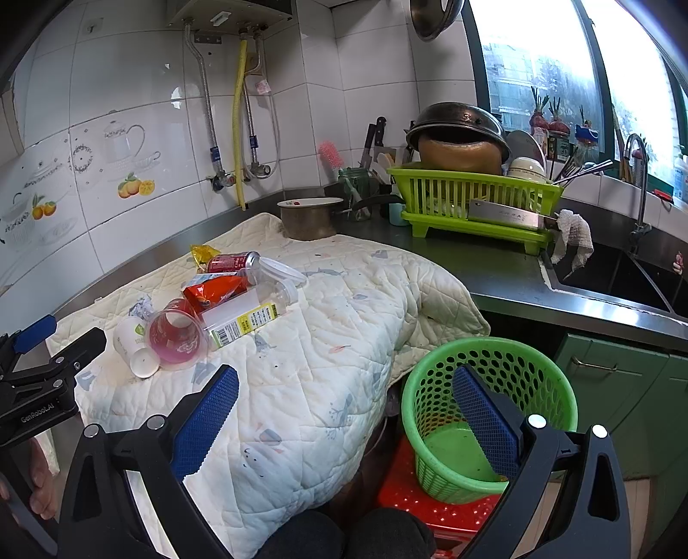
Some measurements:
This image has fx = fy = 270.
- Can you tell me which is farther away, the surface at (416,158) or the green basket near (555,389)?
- Of the surface at (416,158) and the green basket near (555,389), the camera is farther from the surface at (416,158).
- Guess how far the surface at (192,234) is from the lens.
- The surface at (192,234) sits 590 mm from the camera.
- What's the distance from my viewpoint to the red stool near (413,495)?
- Judging by eye, the red stool near (413,495) is 382 mm from the camera.
